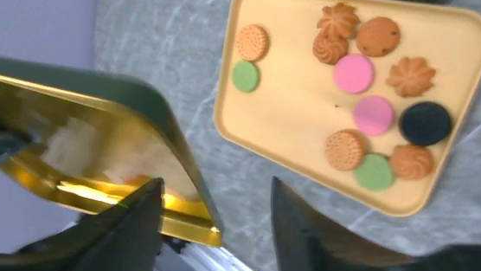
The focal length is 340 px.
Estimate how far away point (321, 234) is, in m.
0.085
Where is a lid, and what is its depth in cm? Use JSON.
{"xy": [105, 134], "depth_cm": 18.9}
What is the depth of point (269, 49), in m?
0.455
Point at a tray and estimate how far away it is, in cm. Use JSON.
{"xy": [284, 121], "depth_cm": 46.1}
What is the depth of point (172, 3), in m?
0.561
